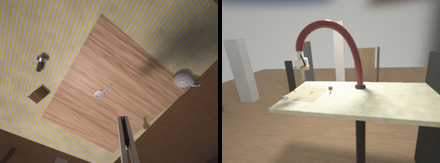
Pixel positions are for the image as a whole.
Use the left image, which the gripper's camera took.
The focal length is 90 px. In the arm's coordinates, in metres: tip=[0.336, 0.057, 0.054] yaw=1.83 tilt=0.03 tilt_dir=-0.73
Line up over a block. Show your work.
Block: at (38, 94)
Spot straight below the gripper: (117, 85)
Error right in the picture ~ -0.194 m
Error up in the picture ~ -0.011 m
Picture right, in the arm's axes = (cos(yaw), sin(yaw)) = (cos(1.83), sin(1.83)) = (-0.256, 0.967)
Picture up, in the arm's axes = (-sin(yaw), cos(yaw)) = (-0.967, -0.256)
Move = error right * picture right + error up * picture up = -0.194 * (-0.256, 0.967) + (-0.011) * (-0.967, -0.256) = (0.060, -0.185) m
New position = tip + move = (0.336, 0.057) + (0.060, -0.185) = (0.396, -0.128) m
Length of the move = sqrt(0.060**2 + (-0.185)**2) = 0.194 m
Lined up before the move (within 0.02 m)? 0.194 >= 0.02, so no
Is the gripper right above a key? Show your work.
Key: at (101, 92)
Spot straight below the gripper: (117, 85)
Error right in the picture ~ -0.042 m
Error up in the picture ~ -0.020 m
Picture right, in the arm's axes = (cos(yaw), sin(yaw)) = (cos(1.83), sin(1.83)) = (-0.256, 0.967)
Picture up, in the arm's axes = (-sin(yaw), cos(yaw)) = (-0.967, -0.256)
Move = error right * picture right + error up * picture up = -0.042 * (-0.256, 0.967) + (-0.020) * (-0.967, -0.256) = (0.030, -0.035) m
New position = tip + move = (0.336, 0.057) + (0.030, -0.035) = (0.366, 0.022) m
Length of the move = sqrt(0.030**2 + (-0.035)**2) = 0.046 m
Lined up (within 0.02 m)? 0.046 >= 0.02, so no
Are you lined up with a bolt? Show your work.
Bolt: at (40, 62)
Spot straight below the gripper: (117, 85)
Error right in the picture ~ -0.175 m
Error up in the picture ~ 0.066 m
Picture right, in the arm's axes = (cos(yaw), sin(yaw)) = (cos(1.83), sin(1.83)) = (-0.256, 0.967)
Picture up, in the arm's axes = (-sin(yaw), cos(yaw)) = (-0.967, -0.256)
Move = error right * picture right + error up * picture up = -0.175 * (-0.256, 0.967) + 0.066 * (-0.967, -0.256) = (-0.019, -0.186) m
New position = tip + move = (0.336, 0.057) + (-0.019, -0.186) = (0.317, -0.129) m
Length of the move = sqrt((-0.019)**2 + (-0.186)**2) = 0.187 m
Lined up (within 0.02 m)? 0.187 >= 0.02, so no
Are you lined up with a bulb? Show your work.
Bulb: at (185, 81)
Spot straight below the gripper: (117, 85)
Error right in the picture ~ 0.142 m
Error up in the picture ~ 0.022 m
Picture right, in the arm's axes = (cos(yaw), sin(yaw)) = (cos(1.83), sin(1.83)) = (-0.256, 0.967)
Picture up, in the arm's axes = (-sin(yaw), cos(yaw)) = (-0.967, -0.256)
Move = error right * picture right + error up * picture up = 0.142 * (-0.256, 0.967) + 0.022 * (-0.967, -0.256) = (-0.058, 0.132) m
New position = tip + move = (0.336, 0.057) + (-0.058, 0.132) = (0.278, 0.189) m
Length of the move = sqrt((-0.058)**2 + 0.132**2) = 0.144 m
Lined up (within 0.02 m)? 0.144 >= 0.02, so no
